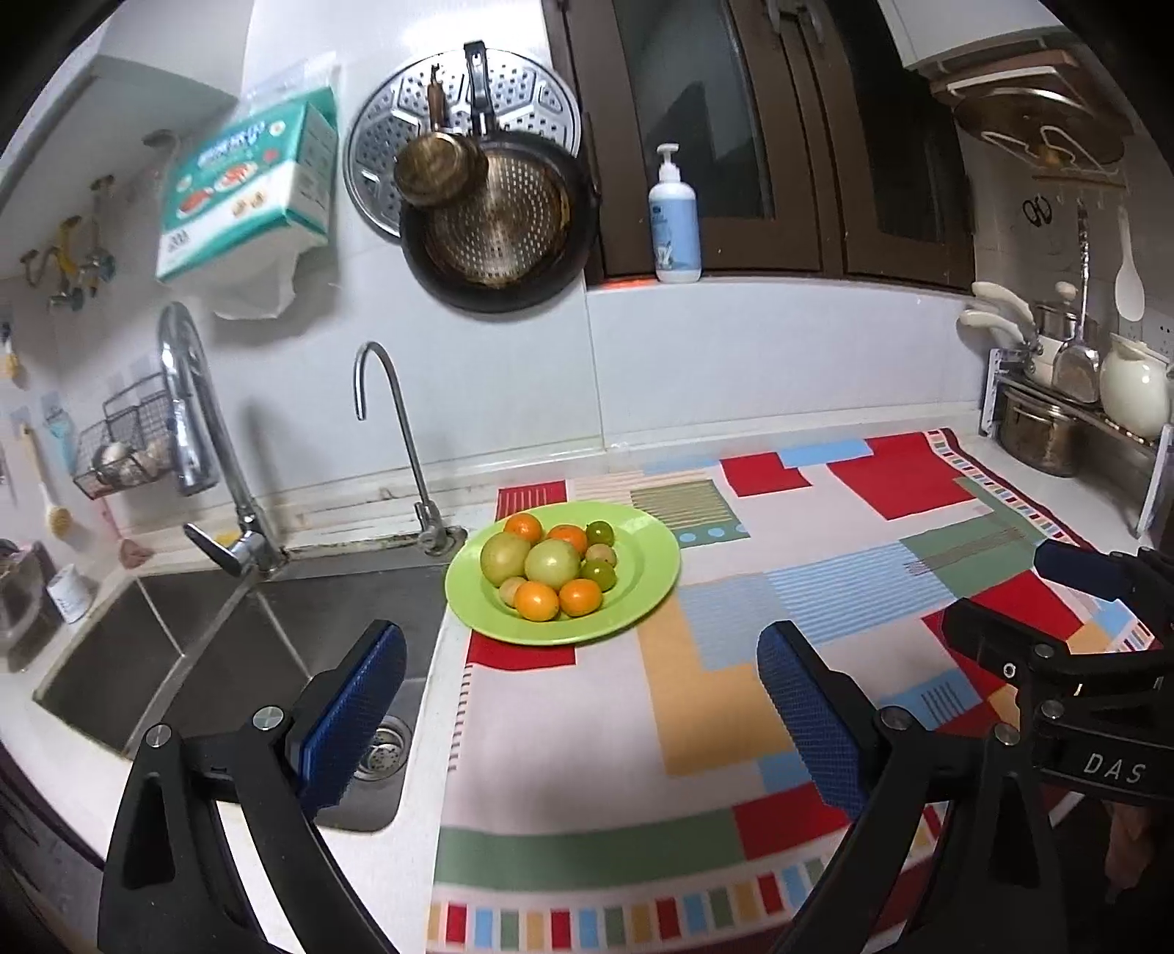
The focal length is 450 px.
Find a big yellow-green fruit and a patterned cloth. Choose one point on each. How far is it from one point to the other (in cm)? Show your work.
Big yellow-green fruit: at (503, 555), depth: about 39.4 cm
Patterned cloth: at (629, 796), depth: about 22.1 cm
Offset in the image plane: about 15.8 cm
Depth offset = 39.4 - 22.1 = 17.3 cm
Straight-line distance = sqrt(offset in the image plane^2 + depth offset^2) = sqrt(15.8^2 + 17.3^2) = 23.4 cm
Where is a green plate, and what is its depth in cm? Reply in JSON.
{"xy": [646, 544], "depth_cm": 43.6}
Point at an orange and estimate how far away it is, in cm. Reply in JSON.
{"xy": [536, 601], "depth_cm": 35.3}
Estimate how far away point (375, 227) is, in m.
0.437
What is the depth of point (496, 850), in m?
0.191
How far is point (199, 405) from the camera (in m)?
0.413
